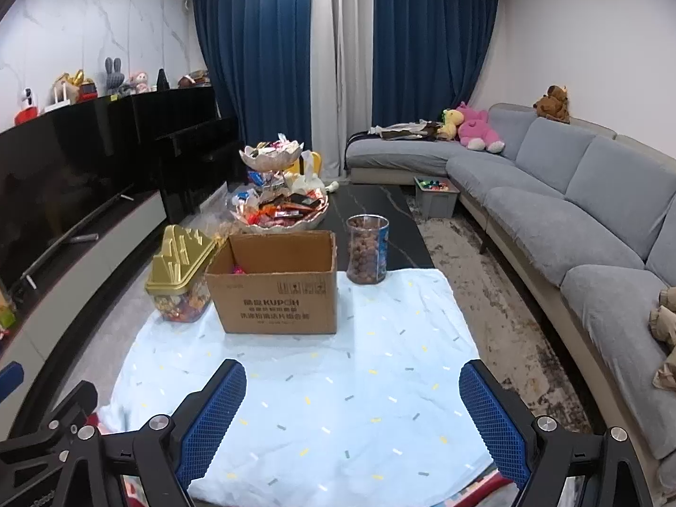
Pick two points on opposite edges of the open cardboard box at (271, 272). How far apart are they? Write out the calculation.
Physical span ≈ 20.8 cm
Opposite edges: (271, 233), (271, 334)
Span in pixels = 334 - 233 = 101 px
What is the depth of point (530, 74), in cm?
174.7
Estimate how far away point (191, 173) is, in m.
1.93
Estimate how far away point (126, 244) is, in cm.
128.6
